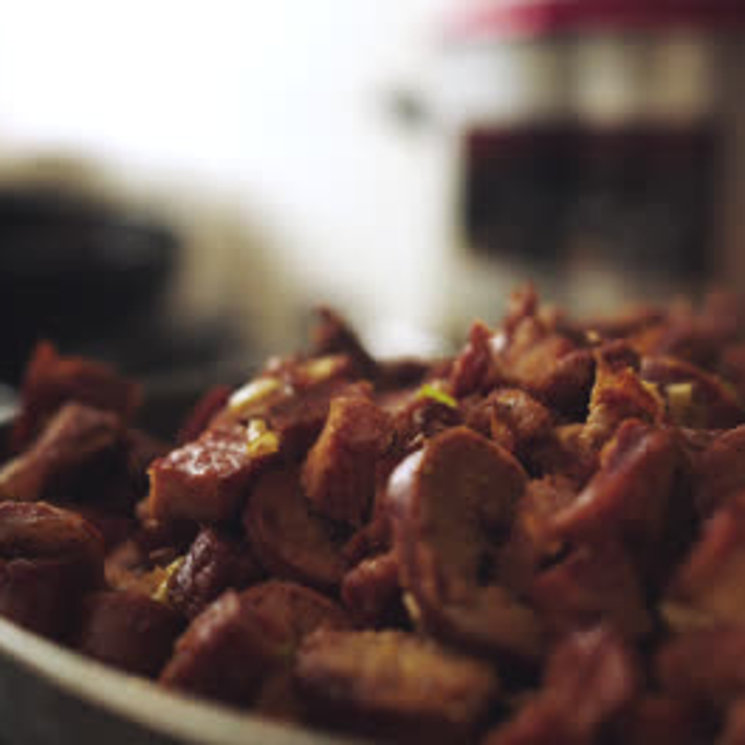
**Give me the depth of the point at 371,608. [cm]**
27.4

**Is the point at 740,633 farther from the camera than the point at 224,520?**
No.

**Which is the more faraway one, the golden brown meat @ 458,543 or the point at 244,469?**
point at 244,469

